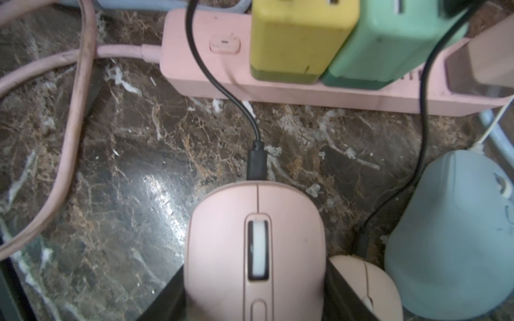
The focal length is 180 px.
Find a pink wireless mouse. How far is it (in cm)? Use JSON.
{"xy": [256, 254], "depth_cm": 6.5}
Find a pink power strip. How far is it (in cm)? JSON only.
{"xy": [220, 30], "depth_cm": 11.1}
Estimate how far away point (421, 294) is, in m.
0.109
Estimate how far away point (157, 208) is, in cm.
12.3
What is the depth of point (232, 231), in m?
0.067
